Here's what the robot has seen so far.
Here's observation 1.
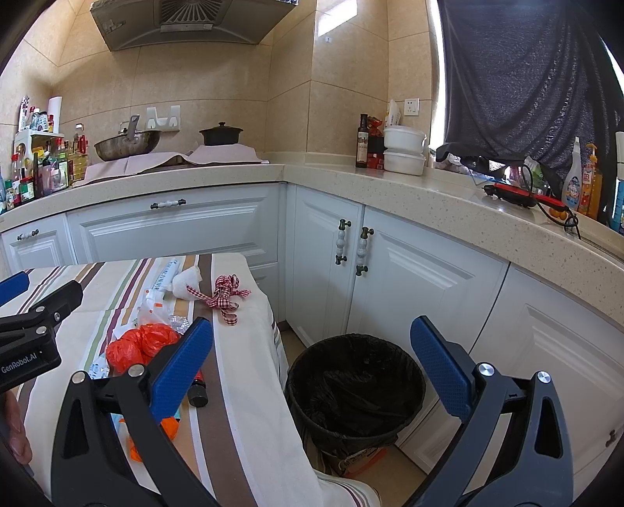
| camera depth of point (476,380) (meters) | 0.063 |
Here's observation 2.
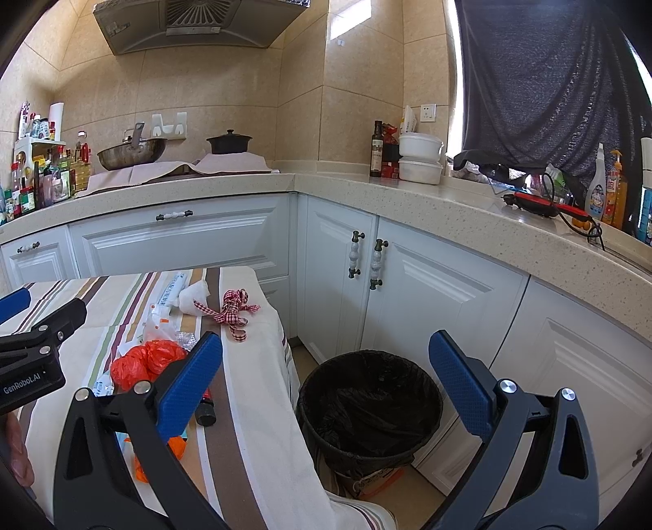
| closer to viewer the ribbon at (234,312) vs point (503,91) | ribbon at (234,312) |
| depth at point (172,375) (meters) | 0.074 |
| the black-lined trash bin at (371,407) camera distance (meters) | 0.506 |
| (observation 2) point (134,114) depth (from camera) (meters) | 0.798 |
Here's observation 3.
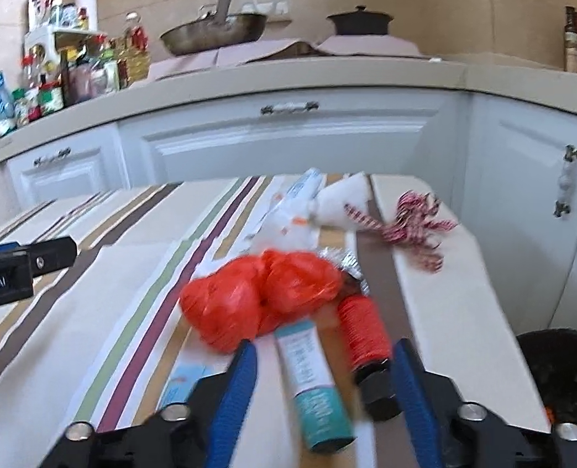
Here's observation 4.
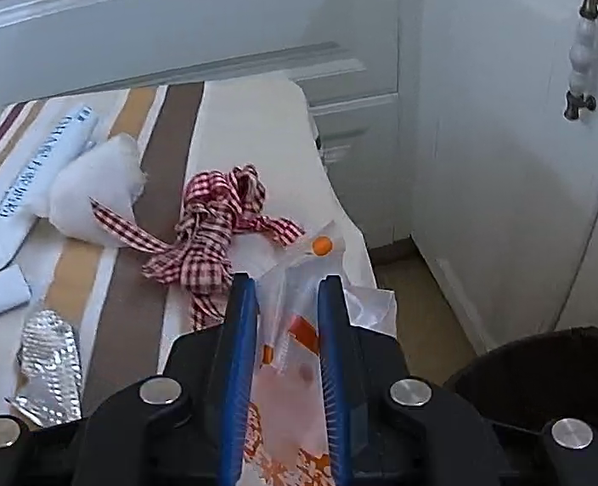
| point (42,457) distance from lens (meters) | 0.071 |
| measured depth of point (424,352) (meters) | 0.885 |
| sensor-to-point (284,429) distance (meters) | 0.129 |
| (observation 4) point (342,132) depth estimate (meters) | 0.803 |
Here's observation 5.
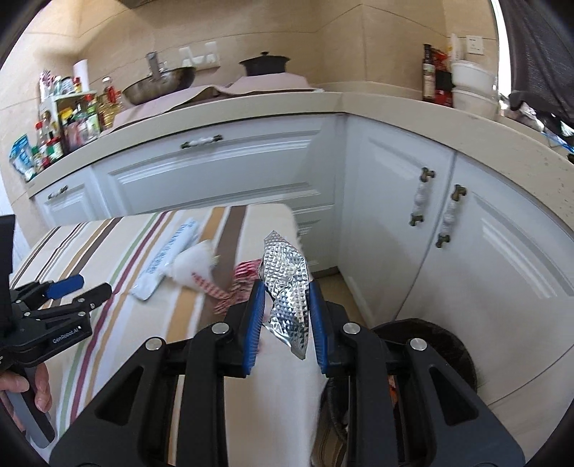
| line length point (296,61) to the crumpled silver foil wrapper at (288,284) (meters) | 1.191 |
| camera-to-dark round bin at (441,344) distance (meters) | 0.307 |
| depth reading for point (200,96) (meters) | 0.512 |
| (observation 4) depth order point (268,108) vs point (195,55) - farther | point (195,55) |
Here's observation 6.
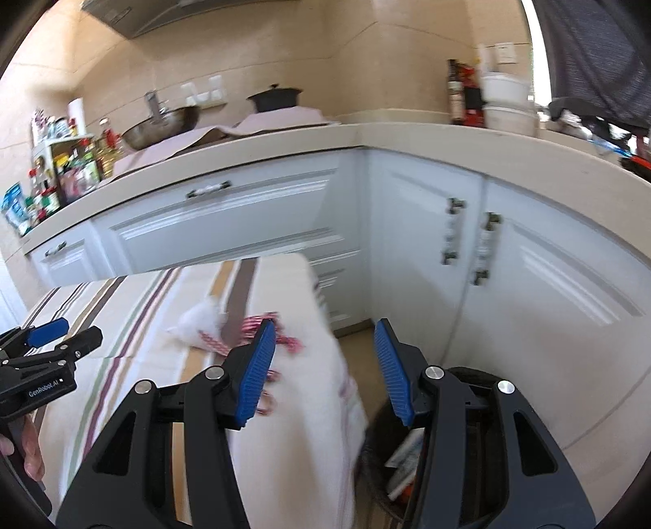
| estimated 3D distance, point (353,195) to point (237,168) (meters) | 0.328 |
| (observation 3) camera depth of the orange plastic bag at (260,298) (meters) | 0.186 |
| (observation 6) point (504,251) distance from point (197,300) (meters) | 0.432 |
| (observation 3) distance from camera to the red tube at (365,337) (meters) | 0.158 |
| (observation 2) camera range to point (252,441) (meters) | 0.177 |
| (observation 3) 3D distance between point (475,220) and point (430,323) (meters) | 0.673 |
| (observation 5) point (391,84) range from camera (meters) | 0.596 |
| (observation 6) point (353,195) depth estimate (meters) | 0.694 |
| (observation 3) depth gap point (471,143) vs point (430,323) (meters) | 0.523 |
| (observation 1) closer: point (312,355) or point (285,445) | point (285,445) |
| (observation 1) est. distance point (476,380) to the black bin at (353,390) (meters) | 0.525 |
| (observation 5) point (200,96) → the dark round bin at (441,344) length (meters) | 0.840 |
